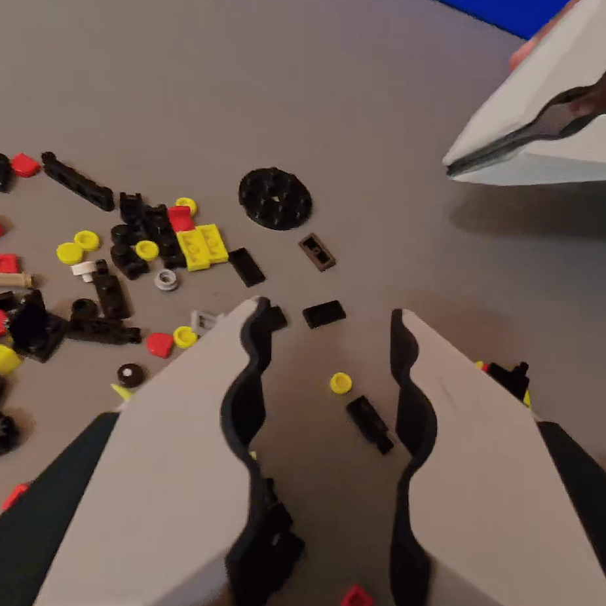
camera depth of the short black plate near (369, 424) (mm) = 185
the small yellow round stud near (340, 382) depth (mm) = 196
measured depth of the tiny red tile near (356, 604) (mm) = 153
